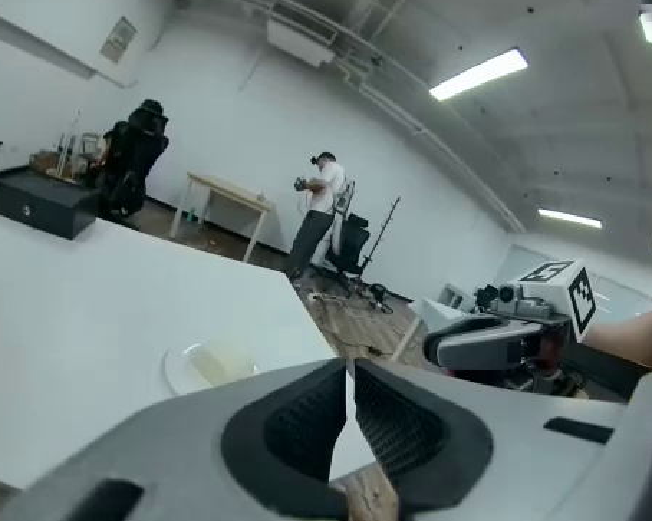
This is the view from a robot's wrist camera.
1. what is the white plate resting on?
the white table
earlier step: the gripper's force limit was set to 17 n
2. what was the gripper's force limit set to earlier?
the force limit was set to 17 n.
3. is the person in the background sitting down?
no, they're standing
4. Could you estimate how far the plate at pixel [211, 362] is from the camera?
~0.9 ft
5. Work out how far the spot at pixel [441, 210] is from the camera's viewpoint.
~12.4 ft
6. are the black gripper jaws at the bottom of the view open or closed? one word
open
